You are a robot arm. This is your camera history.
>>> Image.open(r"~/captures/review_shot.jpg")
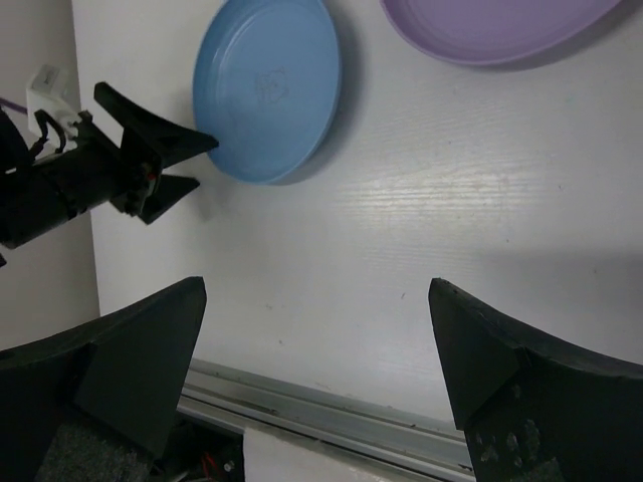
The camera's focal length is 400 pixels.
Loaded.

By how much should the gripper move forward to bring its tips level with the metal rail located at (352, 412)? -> About 40 millimeters
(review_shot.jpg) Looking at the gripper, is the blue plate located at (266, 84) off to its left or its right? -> Left
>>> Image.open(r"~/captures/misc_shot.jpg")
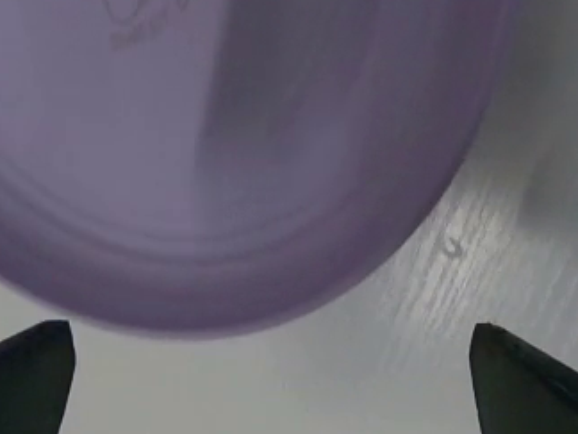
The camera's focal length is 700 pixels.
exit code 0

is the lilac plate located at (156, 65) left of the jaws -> Yes
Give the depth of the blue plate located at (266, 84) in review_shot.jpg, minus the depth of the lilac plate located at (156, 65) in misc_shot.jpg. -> 223 millimeters
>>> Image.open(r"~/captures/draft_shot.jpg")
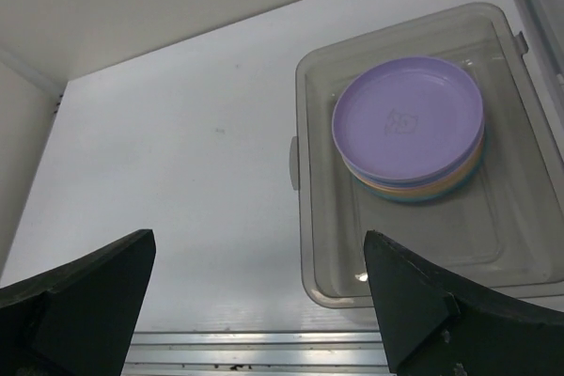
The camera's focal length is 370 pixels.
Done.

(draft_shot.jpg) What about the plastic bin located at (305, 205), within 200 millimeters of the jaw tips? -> No
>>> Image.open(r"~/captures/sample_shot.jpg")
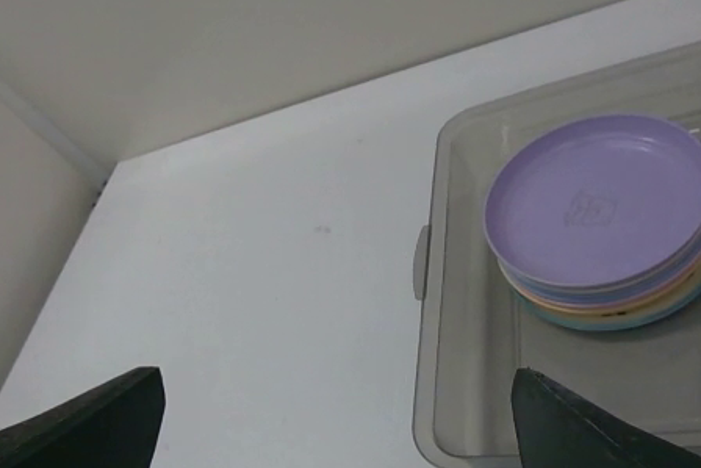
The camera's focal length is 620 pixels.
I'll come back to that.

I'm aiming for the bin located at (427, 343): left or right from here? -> Right
